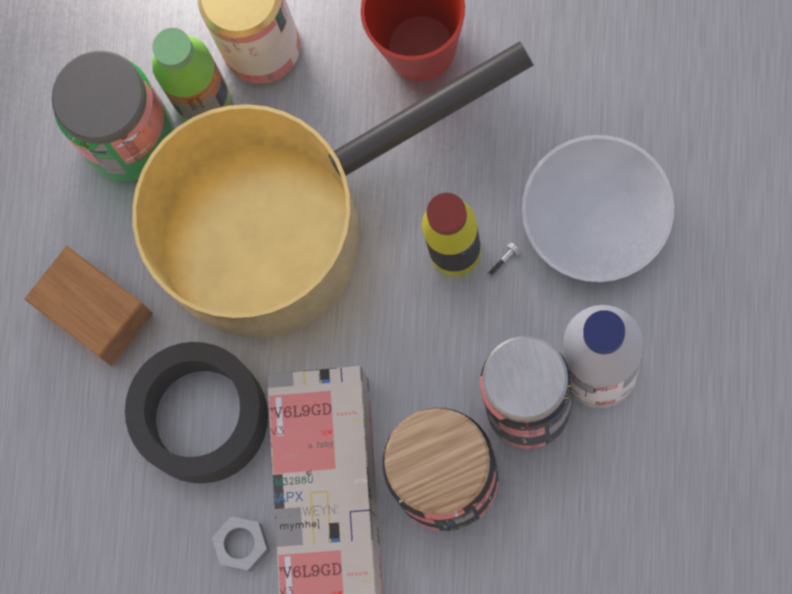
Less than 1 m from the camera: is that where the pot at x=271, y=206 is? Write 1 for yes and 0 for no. 0
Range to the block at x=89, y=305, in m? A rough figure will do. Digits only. 1.6
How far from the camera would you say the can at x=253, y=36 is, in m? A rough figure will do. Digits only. 1.5
